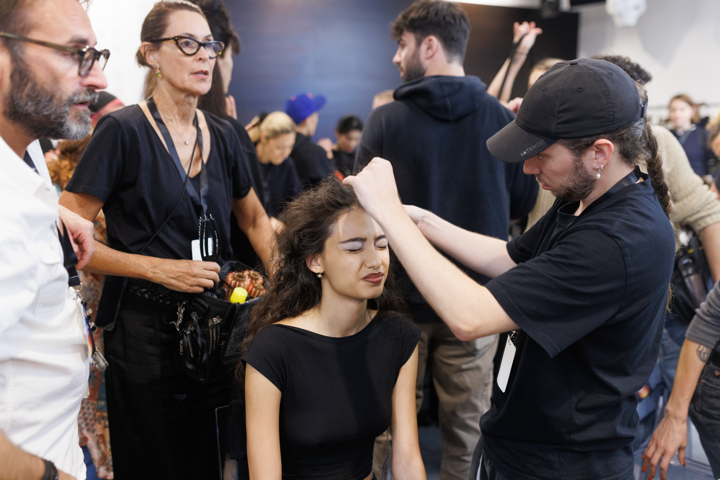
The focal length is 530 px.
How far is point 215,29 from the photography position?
2539 millimetres

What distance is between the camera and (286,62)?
6.54 m

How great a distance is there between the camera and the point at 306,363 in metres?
1.60

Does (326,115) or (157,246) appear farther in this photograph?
(326,115)

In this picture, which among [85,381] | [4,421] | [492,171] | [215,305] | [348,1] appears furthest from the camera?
[348,1]

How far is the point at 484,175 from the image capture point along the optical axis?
2.32 meters

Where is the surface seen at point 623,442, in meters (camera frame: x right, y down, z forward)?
(0.64, 0.49, 1.28)

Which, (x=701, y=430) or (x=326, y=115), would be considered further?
(x=326, y=115)

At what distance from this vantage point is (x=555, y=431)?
1.26 metres

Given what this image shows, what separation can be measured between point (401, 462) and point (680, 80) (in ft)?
24.4

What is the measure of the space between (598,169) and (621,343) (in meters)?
0.40

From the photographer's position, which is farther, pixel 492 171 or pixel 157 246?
pixel 492 171

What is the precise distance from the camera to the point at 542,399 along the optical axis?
127 cm

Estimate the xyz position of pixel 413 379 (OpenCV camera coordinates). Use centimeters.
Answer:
(17, 46, 174)

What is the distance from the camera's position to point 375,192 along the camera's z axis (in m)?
1.29

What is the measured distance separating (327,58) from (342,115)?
73cm

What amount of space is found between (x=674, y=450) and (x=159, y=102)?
2.05 m

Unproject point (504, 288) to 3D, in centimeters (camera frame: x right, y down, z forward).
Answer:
(32, 11, 116)

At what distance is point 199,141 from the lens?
1935mm

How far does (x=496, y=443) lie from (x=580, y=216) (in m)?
0.63

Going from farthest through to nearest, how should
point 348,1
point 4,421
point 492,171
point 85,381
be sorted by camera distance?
point 348,1, point 492,171, point 85,381, point 4,421

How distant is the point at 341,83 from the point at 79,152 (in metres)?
4.78

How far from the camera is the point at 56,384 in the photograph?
3.35ft
